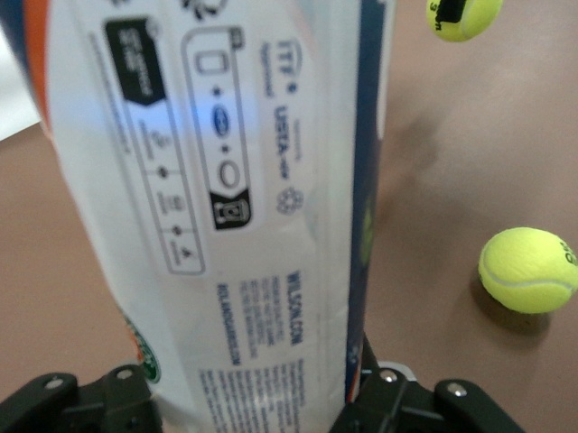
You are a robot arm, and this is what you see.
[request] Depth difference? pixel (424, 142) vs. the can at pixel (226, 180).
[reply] ~14.3 inches
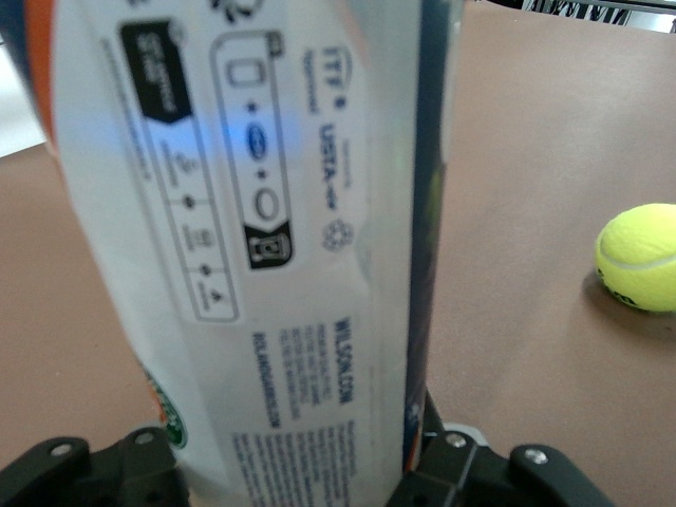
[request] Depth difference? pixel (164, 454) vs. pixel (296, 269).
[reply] ~1.7 inches
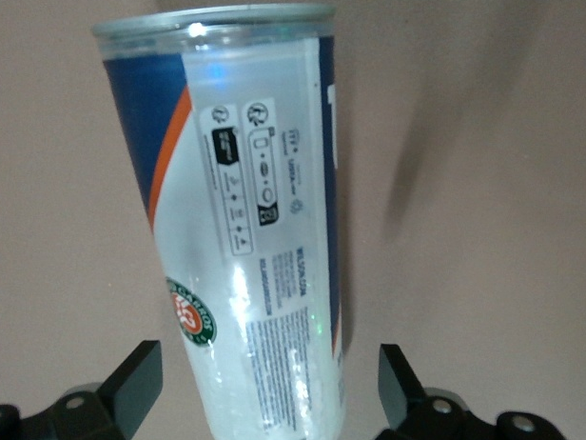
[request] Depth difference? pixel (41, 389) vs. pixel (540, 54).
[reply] ~3.8 inches
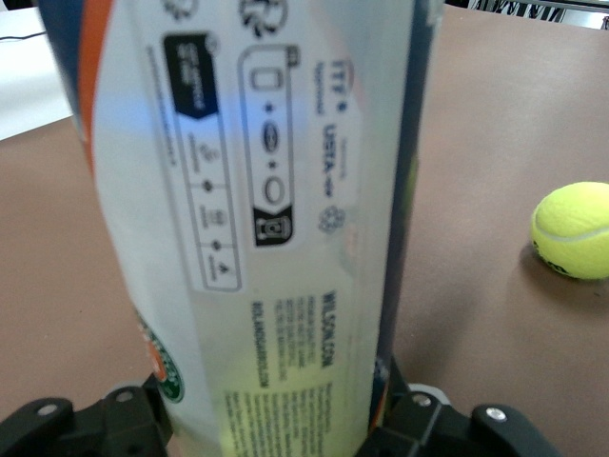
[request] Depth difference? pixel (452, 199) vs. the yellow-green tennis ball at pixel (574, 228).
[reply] ~3.8 inches
